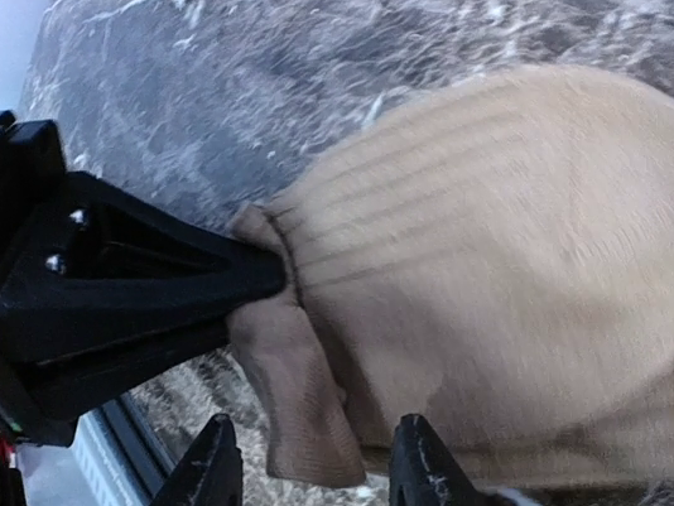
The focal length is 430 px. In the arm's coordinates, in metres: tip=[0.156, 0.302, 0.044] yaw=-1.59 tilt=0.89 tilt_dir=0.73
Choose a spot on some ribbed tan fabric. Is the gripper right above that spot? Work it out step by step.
Ribbed tan fabric: pixel (506, 255)
Going straight down, the gripper lands at: (411, 401)
Error right in the image ≈ 0.031 m
Error up in the image ≈ 0.036 m
Image right, in the arm's axes = (cos(yaw), sin(yaw)) = (cos(-1.59), sin(-1.59)) = (-0.019, -1.000)
Image up, in the arm's axes = (-sin(yaw), cos(yaw)) = (1.000, -0.019)
Move = error right * image right + error up * image up = 0.031 * (-0.019, -1.000) + 0.036 * (1.000, -0.019) = (0.035, -0.032) m
Goal = tip + move = (0.156, 0.302) + (0.035, -0.032) = (0.191, 0.270) m
Length of the move = sqrt(0.035^2 + (-0.032)^2) = 0.047 m
Lined up (within 0.02 m)? 0.047 >= 0.02, so no
